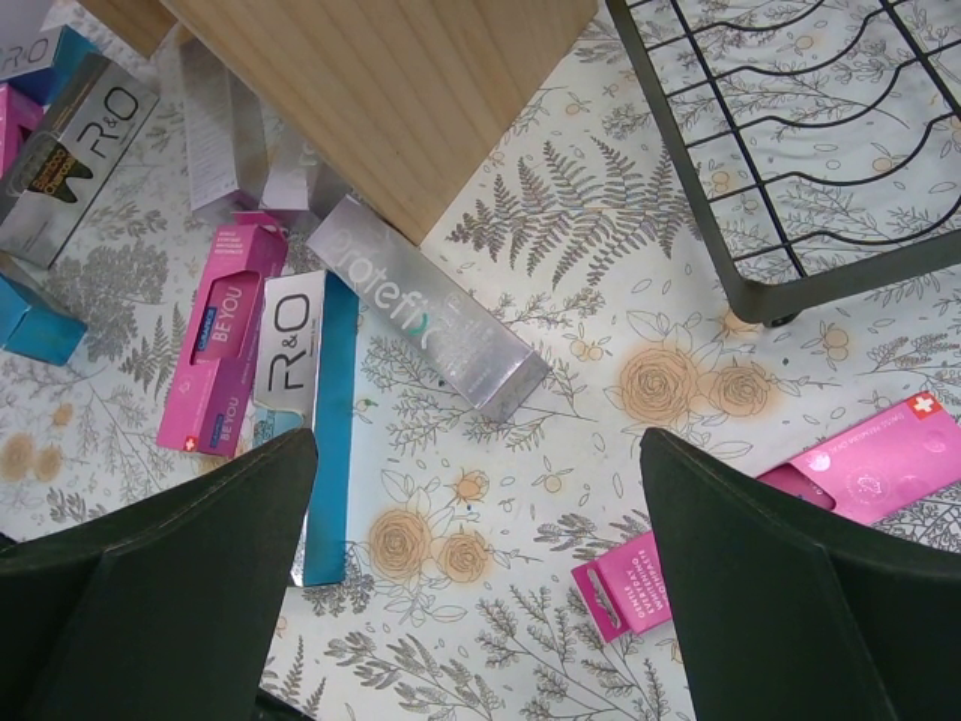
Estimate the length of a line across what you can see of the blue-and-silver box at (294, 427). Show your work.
Actual size ~ 5.5 cm
Edges: (255, 425), (349, 430)
Size in the image = sqrt((349 - 255)**2 + (430 - 425)**2) = 94 px
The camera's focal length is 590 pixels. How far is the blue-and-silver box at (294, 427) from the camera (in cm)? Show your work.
Distance = focal length * actual size / size in the image = 590 * 5.5 / 94 = 34.5 cm
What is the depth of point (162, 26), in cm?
54.8
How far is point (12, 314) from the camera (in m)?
0.45
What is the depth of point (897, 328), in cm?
28.1
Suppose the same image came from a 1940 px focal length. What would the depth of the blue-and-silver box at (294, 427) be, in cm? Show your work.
Distance = focal length * actual size / size in the image = 1940 * 5.5 / 94 = 113.5 cm
